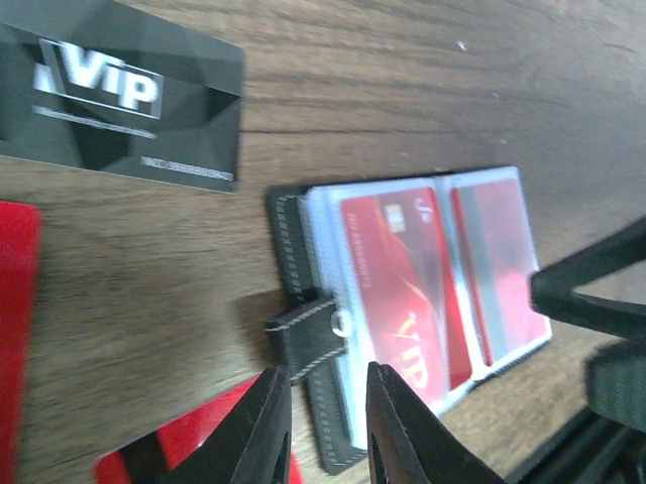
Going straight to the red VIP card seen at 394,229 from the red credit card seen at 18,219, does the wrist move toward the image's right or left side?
right
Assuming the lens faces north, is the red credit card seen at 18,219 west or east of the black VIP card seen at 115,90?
west
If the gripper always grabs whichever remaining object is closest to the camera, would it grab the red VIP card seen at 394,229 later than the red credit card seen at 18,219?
yes
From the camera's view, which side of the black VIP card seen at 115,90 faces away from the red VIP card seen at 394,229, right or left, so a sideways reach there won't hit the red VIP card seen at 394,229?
left
